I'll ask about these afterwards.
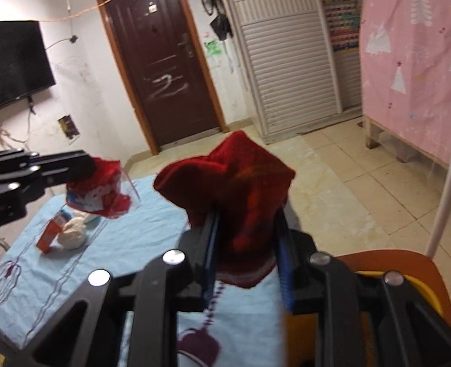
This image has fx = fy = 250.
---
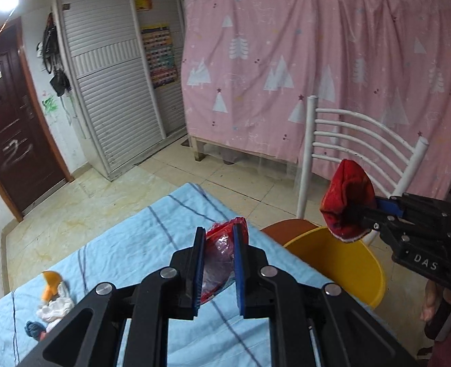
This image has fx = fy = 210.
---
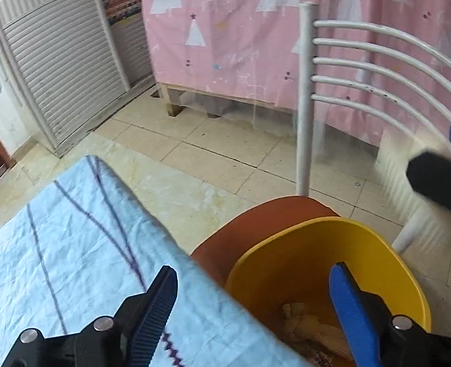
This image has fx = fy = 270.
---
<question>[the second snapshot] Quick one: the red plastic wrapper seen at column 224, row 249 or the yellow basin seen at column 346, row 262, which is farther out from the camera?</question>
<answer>The yellow basin.</answer>
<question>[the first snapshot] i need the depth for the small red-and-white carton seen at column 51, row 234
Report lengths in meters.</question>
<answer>0.33 m, roughly.</answer>
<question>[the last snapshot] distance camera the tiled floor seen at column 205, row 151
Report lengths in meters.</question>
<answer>It's about 1.43 m away.</answer>
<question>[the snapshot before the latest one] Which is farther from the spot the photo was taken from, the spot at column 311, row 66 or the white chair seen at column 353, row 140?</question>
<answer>The farther one is the spot at column 311, row 66.</answer>
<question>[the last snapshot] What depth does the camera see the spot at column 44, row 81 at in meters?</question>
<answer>It's roughly 1.37 m from the lens.</answer>
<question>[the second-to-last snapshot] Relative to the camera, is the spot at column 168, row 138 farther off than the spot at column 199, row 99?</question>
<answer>yes</answer>
